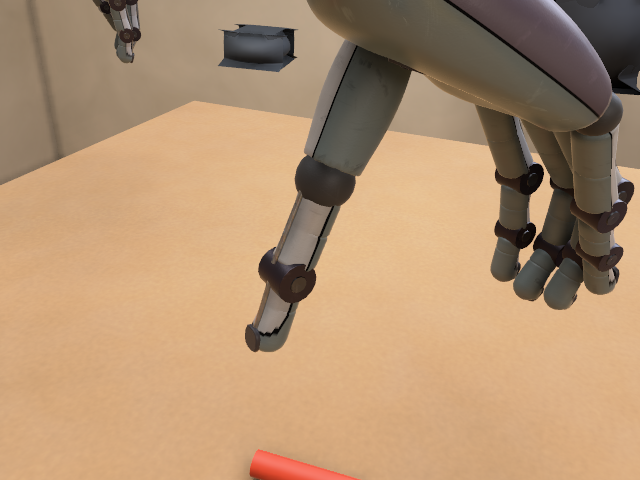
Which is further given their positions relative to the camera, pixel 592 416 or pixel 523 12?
pixel 592 416

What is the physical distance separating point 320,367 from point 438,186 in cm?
40.9

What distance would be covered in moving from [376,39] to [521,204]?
14.3 cm

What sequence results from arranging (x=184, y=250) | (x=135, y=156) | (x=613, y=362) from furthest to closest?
(x=135, y=156), (x=184, y=250), (x=613, y=362)

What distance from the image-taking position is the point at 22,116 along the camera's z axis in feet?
7.83

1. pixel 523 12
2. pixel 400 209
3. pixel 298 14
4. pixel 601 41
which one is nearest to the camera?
pixel 523 12

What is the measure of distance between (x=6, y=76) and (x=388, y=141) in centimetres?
204.5

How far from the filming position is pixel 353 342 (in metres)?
0.44

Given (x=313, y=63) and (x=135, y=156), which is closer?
(x=135, y=156)

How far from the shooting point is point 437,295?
20.15 inches

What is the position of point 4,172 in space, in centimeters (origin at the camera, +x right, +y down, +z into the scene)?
(-138.1, -29.6, 235.6)

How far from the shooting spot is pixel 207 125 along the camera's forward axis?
3.046 ft

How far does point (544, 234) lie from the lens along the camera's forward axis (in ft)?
0.84

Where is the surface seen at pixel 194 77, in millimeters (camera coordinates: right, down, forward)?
(-516, -668, 2213)

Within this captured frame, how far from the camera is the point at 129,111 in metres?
2.39

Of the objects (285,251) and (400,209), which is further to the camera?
(400,209)

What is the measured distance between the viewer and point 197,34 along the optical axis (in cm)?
212.5

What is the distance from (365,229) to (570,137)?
431 millimetres

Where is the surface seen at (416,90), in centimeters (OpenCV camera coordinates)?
(35.0, -54.2, 195.1)

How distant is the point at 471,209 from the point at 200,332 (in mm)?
398

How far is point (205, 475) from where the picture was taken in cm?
32.7

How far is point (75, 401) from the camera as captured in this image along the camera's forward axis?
372mm

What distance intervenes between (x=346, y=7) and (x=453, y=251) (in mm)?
476
